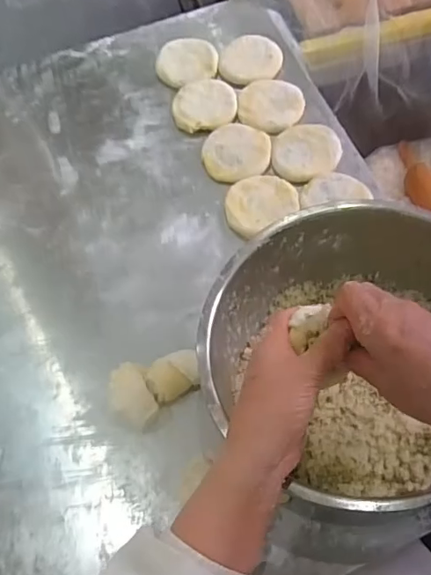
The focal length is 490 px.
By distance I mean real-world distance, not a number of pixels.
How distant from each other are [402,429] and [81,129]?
0.585 m

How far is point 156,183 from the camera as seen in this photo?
2.269 feet

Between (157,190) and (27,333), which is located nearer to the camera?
(27,333)

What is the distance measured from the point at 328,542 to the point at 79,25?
2.248 meters

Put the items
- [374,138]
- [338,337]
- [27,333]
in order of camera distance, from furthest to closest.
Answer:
[374,138] → [27,333] → [338,337]

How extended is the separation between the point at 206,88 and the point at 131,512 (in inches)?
21.75

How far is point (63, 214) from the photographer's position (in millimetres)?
686

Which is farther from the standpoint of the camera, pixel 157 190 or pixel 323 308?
pixel 157 190

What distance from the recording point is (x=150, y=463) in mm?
494

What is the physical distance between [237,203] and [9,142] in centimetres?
32.9

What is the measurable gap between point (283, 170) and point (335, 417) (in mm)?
345

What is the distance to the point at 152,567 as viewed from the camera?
276mm

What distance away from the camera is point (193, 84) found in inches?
29.64

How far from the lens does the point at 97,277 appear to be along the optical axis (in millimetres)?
629

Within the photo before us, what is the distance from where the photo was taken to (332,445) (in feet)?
1.292

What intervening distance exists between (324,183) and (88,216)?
29.3 centimetres

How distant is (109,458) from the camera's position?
1.653ft

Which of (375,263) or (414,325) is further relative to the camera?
(375,263)

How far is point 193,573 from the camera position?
26.8cm

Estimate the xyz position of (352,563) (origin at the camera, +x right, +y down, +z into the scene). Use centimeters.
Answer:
(12.6, 25.6, 40.6)

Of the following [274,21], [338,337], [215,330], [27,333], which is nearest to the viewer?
[338,337]

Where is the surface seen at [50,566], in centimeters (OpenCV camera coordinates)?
(-15.3, 26.5, 45.9)

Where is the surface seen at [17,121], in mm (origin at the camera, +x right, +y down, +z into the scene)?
(-251, -207, 786)
